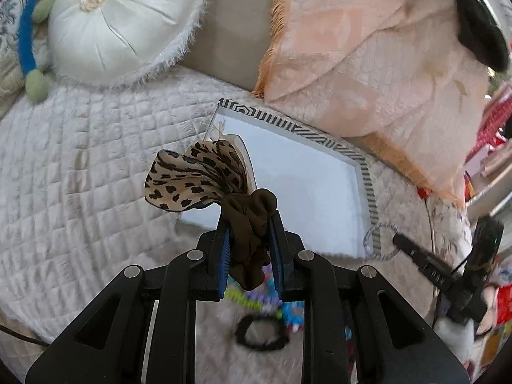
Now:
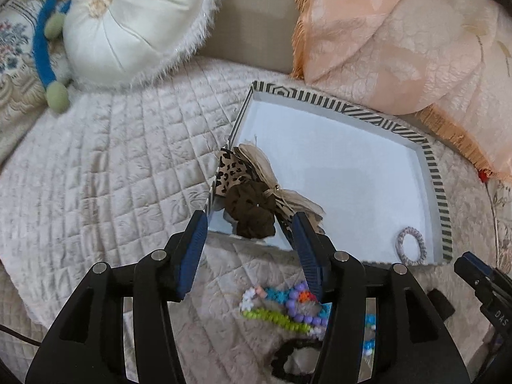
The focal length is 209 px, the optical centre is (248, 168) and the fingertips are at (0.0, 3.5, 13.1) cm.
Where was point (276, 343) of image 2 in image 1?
[237, 317]
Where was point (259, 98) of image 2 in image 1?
[223, 113]
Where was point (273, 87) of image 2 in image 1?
[236, 105]
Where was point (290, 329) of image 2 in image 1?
[247, 306]
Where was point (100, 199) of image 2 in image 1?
[83, 195]
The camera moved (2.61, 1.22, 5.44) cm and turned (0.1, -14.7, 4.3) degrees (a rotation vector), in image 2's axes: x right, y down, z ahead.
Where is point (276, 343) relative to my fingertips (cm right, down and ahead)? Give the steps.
Same point in image 1: (237, 317)
Lens distortion: too large to triangulate
Depth ≈ 14.3 cm
Right of the camera ≈ 2.6 cm
Down from the camera ≈ 16.5 cm
Offset = (right, down, depth) - fingertips = (2.6, 16.5, 14.3) - (0.0, 3.5, 13.1) = (2.6, 13.0, 1.2) cm
If I closed now, would that point be between the fingertips? no
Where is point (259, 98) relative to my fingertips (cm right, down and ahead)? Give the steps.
Same point in image 1: (223, 113)
Lens distortion: too large to triangulate
Depth ≈ 31.4 cm
Right of the camera ≈ 1.7 cm
Down from the camera ≈ -10.9 cm
Offset = (right, down, depth) - fingertips = (1.7, -10.9, 31.4) - (0.0, 3.5, 13.1) = (1.7, -14.4, 18.3) cm
If I closed now, would that point be between the fingertips? no
